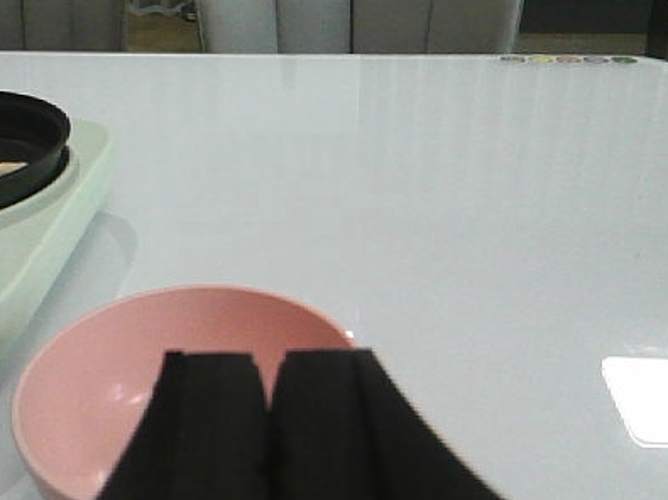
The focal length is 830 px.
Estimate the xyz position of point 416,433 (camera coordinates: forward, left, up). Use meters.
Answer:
(0.092, -0.009, -0.019)

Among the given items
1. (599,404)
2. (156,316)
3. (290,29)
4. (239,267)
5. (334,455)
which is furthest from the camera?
(290,29)

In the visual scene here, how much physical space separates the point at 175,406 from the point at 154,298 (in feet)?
0.899

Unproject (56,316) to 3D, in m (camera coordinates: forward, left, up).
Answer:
(0.452, 0.153, -0.037)

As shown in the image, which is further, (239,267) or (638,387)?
(239,267)

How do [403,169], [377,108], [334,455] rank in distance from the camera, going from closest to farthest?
[334,455]
[403,169]
[377,108]

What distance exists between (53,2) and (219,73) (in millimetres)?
867

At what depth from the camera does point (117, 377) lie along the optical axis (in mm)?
345

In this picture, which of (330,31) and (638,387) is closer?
(638,387)

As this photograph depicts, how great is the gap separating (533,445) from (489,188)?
0.268 metres

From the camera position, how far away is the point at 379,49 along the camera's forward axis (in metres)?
1.325

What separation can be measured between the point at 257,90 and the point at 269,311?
0.470 m

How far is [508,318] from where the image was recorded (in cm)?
47.0

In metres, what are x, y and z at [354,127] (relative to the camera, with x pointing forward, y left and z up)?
(0.720, -0.018, 0.106)

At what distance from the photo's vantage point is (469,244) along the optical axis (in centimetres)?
54.4

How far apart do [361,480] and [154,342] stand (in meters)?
0.287

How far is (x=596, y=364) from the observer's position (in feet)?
1.439

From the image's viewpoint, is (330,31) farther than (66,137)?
Yes

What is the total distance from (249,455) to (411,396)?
12.90 inches

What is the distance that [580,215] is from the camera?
0.584 m

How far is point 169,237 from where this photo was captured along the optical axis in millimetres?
536

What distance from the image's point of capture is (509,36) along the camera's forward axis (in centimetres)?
121.3

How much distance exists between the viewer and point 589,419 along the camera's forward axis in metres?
0.401
